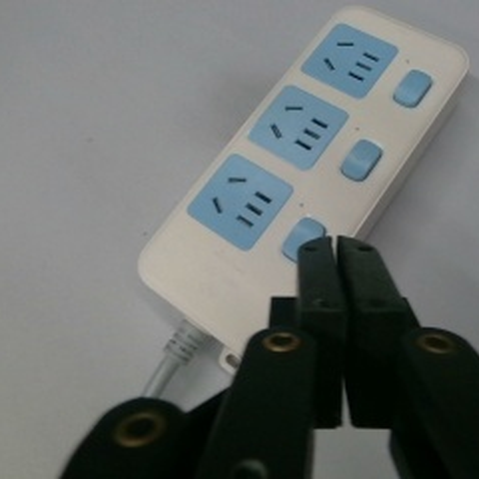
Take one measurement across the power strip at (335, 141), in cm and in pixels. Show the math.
Actual size ≈ 16.3 cm
Edges: (189, 319), (424, 34)
Size in the image = √((424 − 189)² + (319 − 34)²) = 369 px
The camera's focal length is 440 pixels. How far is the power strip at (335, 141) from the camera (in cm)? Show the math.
Distance from the camera = focal length × actual size ÷ size in the image = 440 × 16.3 ÷ 369 = 19.4 cm
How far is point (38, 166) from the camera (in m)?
0.237
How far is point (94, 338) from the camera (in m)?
0.199
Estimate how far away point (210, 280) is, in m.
0.171
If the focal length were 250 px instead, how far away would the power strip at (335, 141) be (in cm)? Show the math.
Distance from the camera = focal length × actual size ÷ size in the image = 250 × 16.3 ÷ 369 = 11.0 cm
